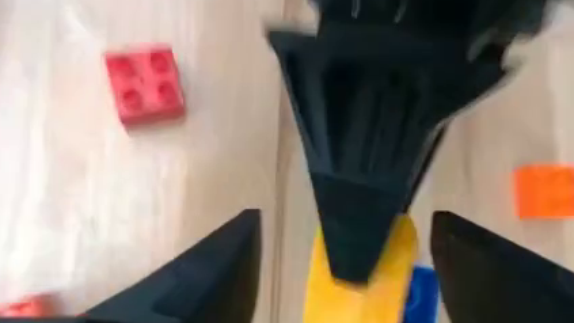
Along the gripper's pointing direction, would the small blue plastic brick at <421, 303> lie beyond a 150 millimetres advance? no
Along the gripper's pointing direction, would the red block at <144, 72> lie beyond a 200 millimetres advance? no
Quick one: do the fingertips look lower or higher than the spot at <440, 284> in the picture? The fingertips are higher in the picture.
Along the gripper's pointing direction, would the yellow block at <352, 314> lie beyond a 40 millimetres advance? no
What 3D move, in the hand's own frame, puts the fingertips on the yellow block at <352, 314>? Shift 0.4 centimetres to the right, 3.7 centimetres down and 1.6 centimetres forward.
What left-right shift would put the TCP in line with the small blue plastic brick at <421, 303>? Close to 4.8 centimetres to the right.
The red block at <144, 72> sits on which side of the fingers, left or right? Left for the red block at <144, 72>.
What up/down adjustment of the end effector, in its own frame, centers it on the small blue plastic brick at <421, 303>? The gripper should go 8.8 centimetres down.
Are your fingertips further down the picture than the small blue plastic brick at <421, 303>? No.
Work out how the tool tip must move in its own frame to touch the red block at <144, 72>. In the gripper's frame, the offset from the fingertips to the red block at <144, 72> is 8.7 centimetres to the left, 2.3 centimetres up and 11.3 centimetres forward.
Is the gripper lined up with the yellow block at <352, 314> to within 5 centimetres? yes
